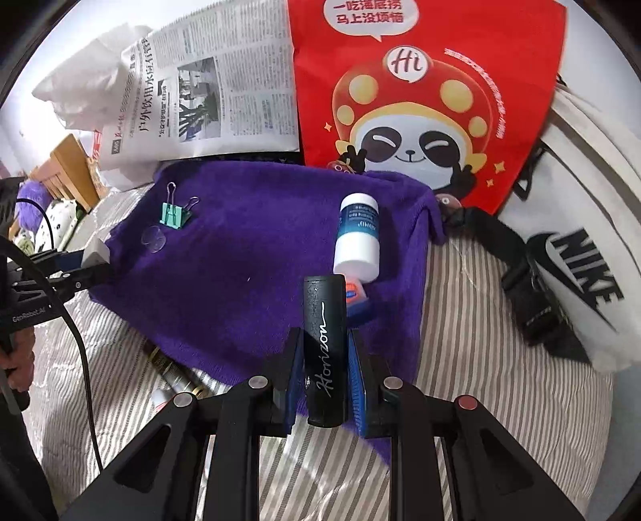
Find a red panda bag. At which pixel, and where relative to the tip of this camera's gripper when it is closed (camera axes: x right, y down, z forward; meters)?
[429, 100], offset (0.085, -0.179, 0.026)

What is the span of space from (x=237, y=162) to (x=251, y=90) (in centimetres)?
8.9

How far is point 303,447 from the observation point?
5.59 inches

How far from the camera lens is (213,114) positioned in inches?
8.68

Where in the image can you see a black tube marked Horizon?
(325, 345)

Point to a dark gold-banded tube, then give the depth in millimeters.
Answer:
(172, 371), 162 millimeters

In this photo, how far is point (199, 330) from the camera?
187 mm

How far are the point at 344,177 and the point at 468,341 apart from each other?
192 mm

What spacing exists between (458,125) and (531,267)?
139 mm

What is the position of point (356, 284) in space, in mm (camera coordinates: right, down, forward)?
(23, 9, 185)

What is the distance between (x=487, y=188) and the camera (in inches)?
7.90

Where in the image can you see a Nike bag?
(577,257)

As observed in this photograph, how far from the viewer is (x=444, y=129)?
17.0cm

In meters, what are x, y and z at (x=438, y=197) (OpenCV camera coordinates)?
(0.117, -0.078, 0.230)

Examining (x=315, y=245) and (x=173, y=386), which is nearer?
(x=173, y=386)

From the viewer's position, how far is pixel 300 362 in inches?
3.90

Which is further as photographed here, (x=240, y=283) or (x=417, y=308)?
(x=240, y=283)

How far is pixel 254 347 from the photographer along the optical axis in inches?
7.08

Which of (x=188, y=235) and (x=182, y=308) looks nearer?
(x=182, y=308)

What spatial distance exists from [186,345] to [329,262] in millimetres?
135

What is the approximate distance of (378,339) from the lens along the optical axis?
0.178 meters
